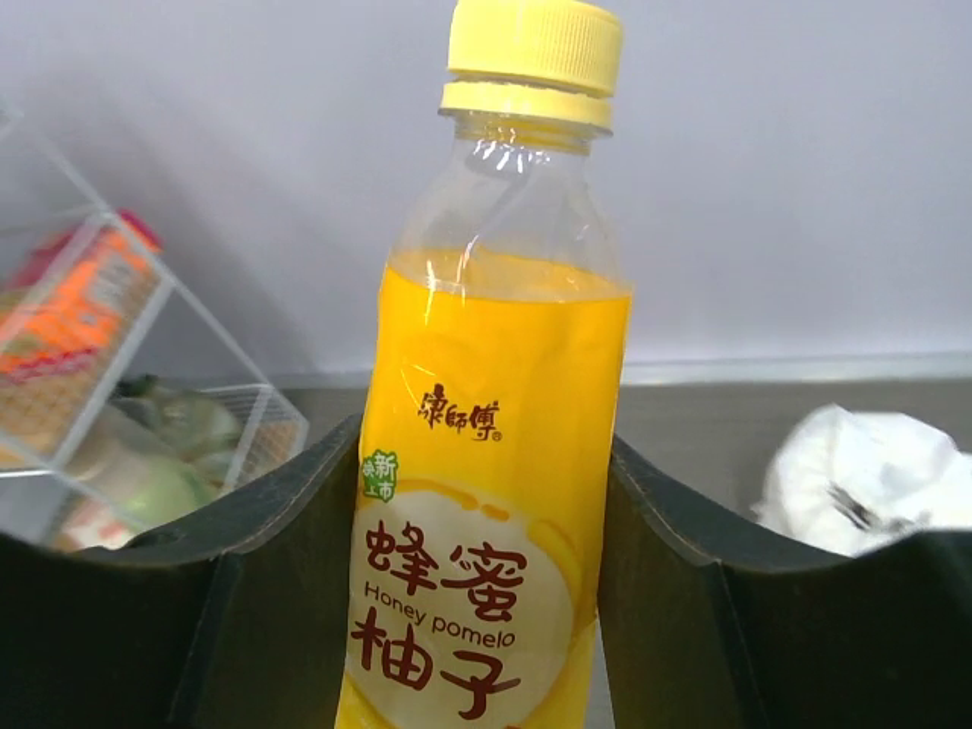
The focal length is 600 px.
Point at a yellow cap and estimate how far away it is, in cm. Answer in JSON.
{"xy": [535, 43], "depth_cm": 10.0}
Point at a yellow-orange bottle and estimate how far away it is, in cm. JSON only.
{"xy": [497, 350], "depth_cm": 10.2}
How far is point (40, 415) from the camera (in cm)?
43.2
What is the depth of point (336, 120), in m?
0.461
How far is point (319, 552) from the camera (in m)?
0.101
